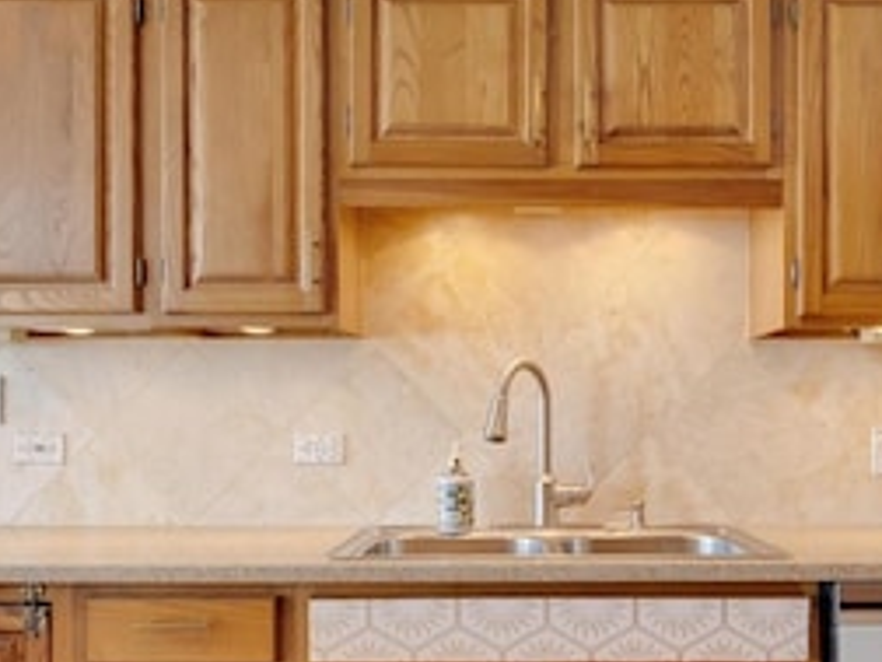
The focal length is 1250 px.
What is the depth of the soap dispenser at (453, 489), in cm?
272.3
